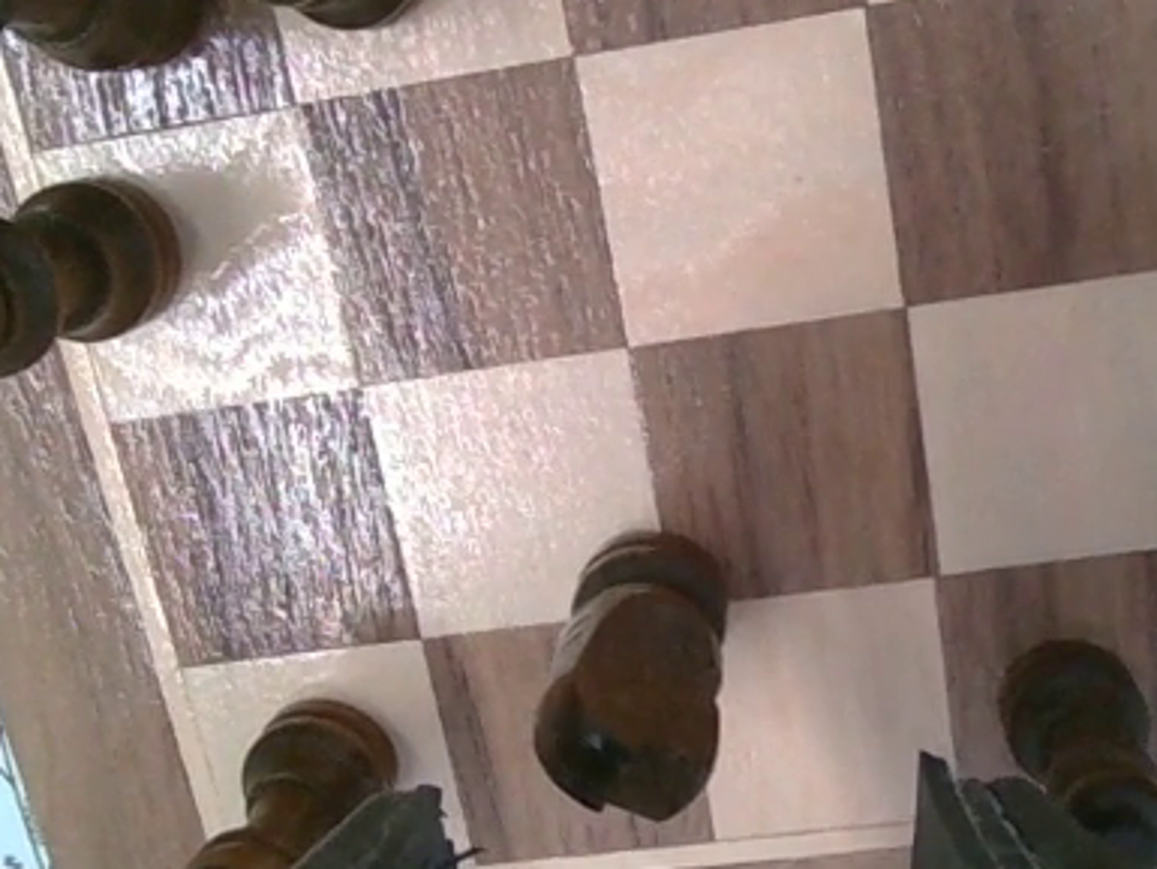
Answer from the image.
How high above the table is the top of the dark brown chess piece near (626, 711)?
It reaches 6.3 centimetres.

